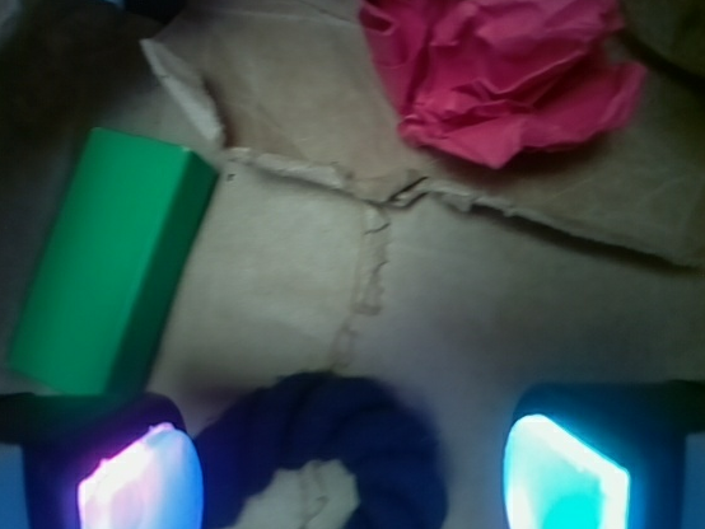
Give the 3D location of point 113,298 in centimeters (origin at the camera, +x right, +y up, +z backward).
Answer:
(-5.4, -0.8, -9.2)

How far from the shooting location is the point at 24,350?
0.299ft

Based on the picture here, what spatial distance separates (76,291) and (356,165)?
0.072m

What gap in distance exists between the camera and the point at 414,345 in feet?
0.323

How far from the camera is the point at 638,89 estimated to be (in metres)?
0.077

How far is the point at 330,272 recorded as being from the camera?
4.04 inches

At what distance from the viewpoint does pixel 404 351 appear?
0.098 meters

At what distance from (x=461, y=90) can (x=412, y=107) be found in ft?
0.051

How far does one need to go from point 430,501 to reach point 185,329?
2.70 inches

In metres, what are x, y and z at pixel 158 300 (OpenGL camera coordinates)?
(-0.047, -0.009, -0.099)

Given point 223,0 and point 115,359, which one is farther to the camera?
point 223,0

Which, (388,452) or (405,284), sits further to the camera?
(405,284)

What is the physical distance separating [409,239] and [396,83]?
0.035 m

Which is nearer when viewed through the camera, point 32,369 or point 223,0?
point 32,369

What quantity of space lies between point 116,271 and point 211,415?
1.60 inches

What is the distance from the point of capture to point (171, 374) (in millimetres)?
101

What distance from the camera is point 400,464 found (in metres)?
0.080

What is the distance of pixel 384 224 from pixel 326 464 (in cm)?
5.8

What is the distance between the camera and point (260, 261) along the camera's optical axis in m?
0.104

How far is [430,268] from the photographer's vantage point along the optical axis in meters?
0.101

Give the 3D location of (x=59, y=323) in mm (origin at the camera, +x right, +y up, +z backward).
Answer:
(-68, -14, -92)
